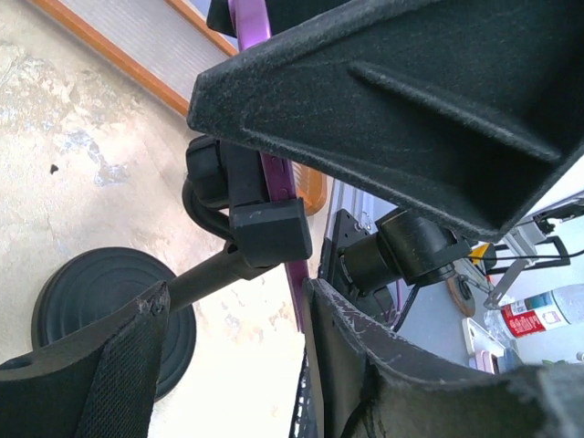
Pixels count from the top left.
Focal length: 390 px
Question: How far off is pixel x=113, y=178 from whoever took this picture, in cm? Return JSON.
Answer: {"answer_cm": 31.7}

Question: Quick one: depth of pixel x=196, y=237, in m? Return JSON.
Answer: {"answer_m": 0.356}

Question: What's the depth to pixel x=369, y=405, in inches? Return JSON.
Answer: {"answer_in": 2.7}

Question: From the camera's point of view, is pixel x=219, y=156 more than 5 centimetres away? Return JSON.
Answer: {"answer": true}

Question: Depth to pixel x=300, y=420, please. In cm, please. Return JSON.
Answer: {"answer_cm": 34.4}

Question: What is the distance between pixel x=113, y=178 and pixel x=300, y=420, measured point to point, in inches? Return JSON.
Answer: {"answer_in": 10.4}

